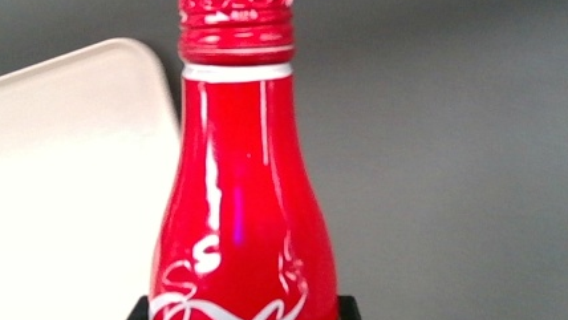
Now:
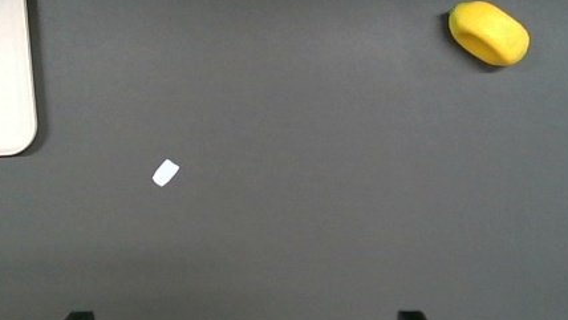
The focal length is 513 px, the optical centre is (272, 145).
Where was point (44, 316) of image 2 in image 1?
out of view
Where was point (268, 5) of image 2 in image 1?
[544, 78]
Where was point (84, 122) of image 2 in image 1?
hidden
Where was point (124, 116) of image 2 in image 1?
[358, 285]
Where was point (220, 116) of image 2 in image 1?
[505, 257]
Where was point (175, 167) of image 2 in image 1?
out of view
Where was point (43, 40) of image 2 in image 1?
hidden
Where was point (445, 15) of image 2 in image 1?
out of view
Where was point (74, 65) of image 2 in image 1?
hidden
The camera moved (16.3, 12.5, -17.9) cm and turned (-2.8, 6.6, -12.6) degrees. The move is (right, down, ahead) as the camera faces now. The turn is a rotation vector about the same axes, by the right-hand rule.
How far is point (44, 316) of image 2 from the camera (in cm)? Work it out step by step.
In image 1: out of view, so can't triangulate
Estimated depth ≈ 58.4 cm
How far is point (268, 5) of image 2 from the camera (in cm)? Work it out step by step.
In image 1: (544, 78)
Lens distortion: small
Without the rotation = (544, 78) rotated by (2.8, -6.6, 12.6) degrees = (484, 109)
Parallax in x = 484 - 268 = 216 px
Pixels from centre = 484 - 272 = 212 px
Depth = (focal length · move right - pixels from centre · move ahead) / parallax = (513 · 16.3 - 212 · (-17.9)) / 216 = (8361.9 - (-3794.8)) / 216 = 12156.7 / 216 = 56.3 cm
